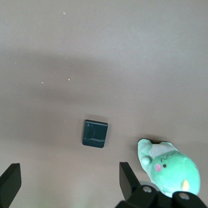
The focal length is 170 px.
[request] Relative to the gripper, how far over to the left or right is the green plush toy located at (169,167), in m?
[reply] right: 0.210 m
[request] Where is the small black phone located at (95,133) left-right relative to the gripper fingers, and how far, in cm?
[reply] right: 5.9 cm
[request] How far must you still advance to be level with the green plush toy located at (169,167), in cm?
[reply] 19.4 cm
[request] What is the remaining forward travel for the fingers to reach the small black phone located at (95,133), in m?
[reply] 0.357 m
